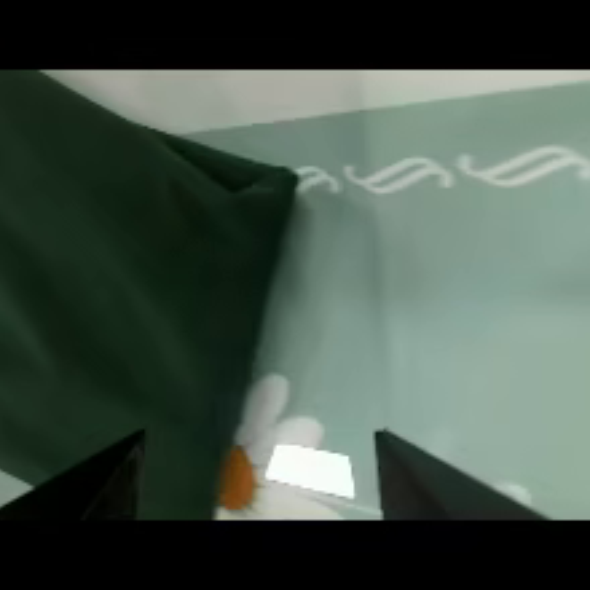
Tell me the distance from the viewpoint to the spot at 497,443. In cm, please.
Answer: 19.4 centimetres or so.
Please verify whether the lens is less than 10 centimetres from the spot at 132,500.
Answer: No
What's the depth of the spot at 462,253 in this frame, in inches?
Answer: 7.3 inches from the camera.
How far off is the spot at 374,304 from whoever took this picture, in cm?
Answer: The spot at 374,304 sits about 20.4 centimetres away.
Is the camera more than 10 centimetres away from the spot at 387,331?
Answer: Yes
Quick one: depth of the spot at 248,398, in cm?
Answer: 24.4 centimetres.
